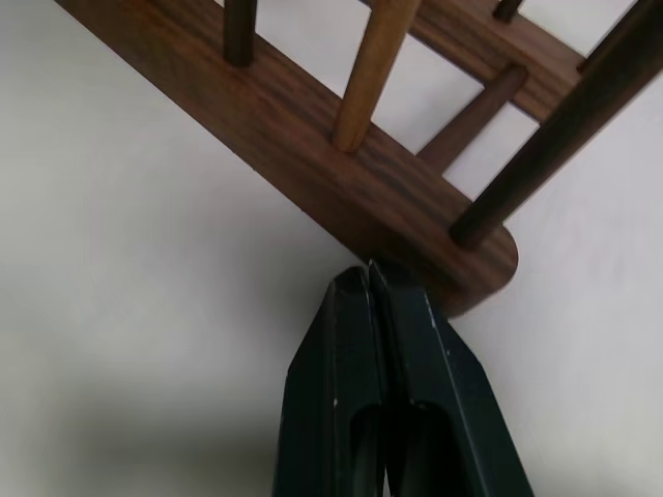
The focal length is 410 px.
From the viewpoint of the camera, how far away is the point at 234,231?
0.104 metres

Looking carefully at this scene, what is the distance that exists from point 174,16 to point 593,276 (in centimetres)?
13.8

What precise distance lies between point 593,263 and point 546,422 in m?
0.051

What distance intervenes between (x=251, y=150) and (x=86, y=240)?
46 millimetres

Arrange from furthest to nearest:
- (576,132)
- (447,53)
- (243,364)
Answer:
(447,53) > (243,364) > (576,132)

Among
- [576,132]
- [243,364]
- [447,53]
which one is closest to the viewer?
[576,132]

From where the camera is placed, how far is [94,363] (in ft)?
0.273

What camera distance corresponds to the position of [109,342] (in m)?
0.086

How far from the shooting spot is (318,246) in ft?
0.344

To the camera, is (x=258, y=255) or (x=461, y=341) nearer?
(x=461, y=341)

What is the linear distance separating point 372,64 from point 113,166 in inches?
2.77

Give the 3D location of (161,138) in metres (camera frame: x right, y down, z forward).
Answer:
(-0.045, -0.031, 0.112)

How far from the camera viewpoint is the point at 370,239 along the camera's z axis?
99 millimetres

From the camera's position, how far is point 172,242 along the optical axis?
10.0 centimetres

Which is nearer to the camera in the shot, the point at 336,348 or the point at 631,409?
the point at 336,348

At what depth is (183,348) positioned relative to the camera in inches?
3.48

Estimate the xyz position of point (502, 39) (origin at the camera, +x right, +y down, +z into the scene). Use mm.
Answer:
(67, -79, 152)

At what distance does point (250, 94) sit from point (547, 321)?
9.7cm

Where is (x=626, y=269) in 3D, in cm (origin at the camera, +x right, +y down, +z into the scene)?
(8.9, 0.6, 12.0)

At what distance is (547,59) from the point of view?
0.493 ft

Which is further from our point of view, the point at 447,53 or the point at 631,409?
the point at 447,53

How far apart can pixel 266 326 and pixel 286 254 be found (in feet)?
0.063

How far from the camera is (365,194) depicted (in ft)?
0.312
